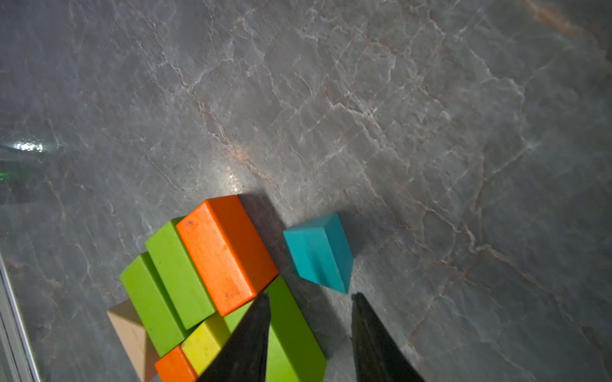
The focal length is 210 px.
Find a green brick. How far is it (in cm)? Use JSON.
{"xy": [173, 261], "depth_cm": 13.4}
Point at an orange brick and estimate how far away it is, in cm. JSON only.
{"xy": [236, 268], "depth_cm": 12.0}
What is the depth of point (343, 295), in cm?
13.4
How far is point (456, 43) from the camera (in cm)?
10.9
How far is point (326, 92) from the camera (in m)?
0.130
